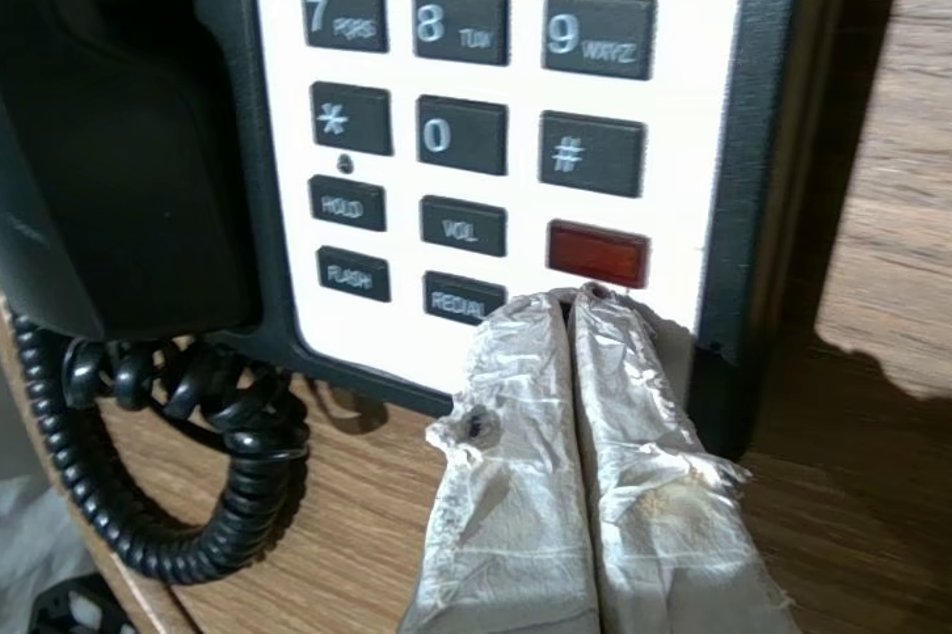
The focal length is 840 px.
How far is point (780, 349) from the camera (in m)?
0.145
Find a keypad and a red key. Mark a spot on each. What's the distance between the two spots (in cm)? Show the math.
Keypad: at (474, 119), depth: about 11.9 cm
Red key: at (597, 252), depth: about 11.9 cm
Gap in the image plane: about 2.6 cm
Depth gap = 11.9 - 11.9 = 0.0 cm
Distance = sqrt(gap in the image plane^2 + depth gap^2) = sqrt(2.6^2 + 0.0^2) = 2.6 cm
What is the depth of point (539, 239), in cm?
12.2
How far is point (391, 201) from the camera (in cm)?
13.4
